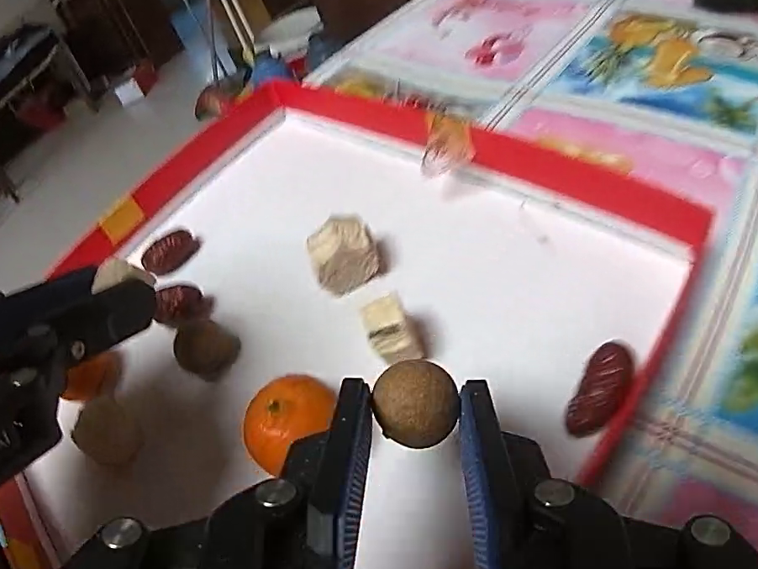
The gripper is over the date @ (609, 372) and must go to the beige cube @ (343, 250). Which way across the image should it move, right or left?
Left
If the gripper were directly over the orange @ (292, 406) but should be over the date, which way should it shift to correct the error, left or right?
Right
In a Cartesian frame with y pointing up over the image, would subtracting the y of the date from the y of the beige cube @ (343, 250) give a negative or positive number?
Positive
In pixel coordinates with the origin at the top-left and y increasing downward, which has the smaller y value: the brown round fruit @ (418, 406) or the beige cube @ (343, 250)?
The beige cube
